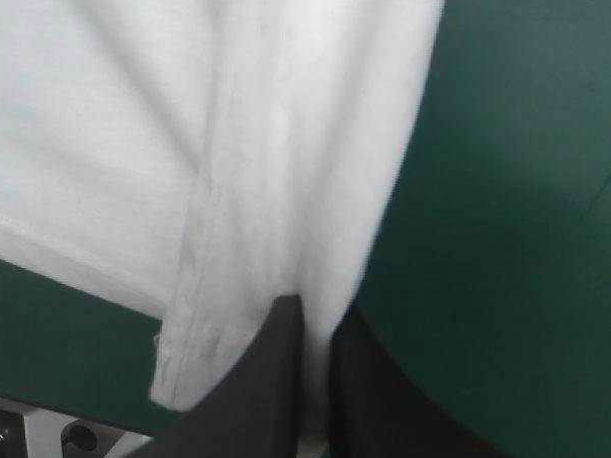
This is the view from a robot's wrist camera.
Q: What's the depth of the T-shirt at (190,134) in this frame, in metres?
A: 0.167m from the camera.
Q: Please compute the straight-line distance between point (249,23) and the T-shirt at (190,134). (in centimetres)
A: About 4.3cm apart.
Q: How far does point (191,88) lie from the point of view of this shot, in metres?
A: The depth is 0.162m.
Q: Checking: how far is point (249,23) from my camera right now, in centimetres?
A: Roughly 14.4cm from the viewpoint.
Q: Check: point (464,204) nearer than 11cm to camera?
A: No
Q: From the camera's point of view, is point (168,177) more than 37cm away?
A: No
